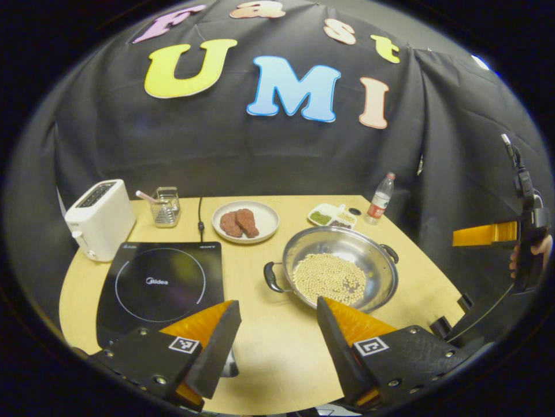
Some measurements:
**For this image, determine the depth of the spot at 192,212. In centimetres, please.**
It's roughly 61.9 cm from the lens.

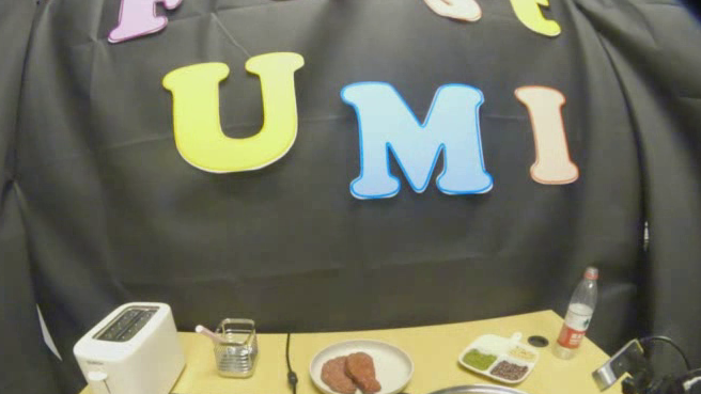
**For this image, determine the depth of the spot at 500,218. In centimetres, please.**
It's roughly 88.8 cm from the lens.

